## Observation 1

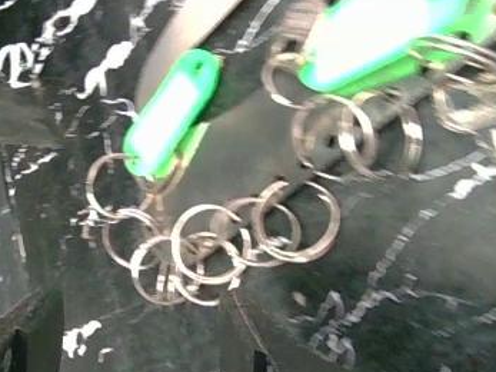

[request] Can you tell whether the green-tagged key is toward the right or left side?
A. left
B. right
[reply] A
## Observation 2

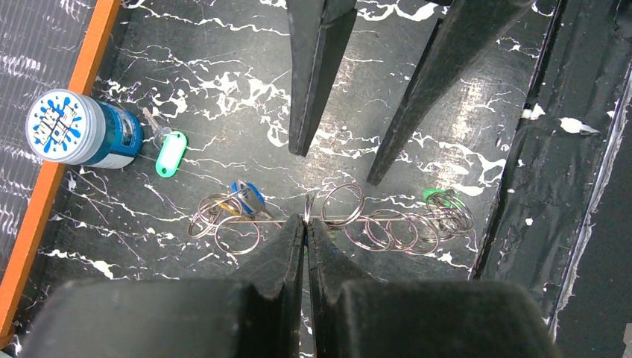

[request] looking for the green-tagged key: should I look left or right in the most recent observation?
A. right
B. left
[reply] B
